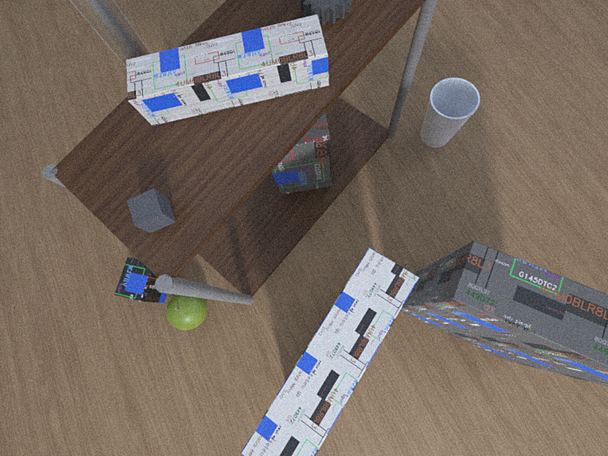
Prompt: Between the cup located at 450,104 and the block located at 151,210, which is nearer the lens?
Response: block

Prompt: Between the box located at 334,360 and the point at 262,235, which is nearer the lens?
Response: box located at 334,360

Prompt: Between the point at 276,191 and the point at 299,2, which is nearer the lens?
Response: point at 299,2

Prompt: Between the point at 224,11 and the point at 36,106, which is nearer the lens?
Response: point at 224,11

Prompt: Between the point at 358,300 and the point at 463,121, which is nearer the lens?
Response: point at 358,300

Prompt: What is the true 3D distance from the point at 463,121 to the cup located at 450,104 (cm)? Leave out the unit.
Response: 6.7

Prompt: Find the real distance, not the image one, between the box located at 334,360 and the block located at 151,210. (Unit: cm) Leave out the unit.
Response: 20.5

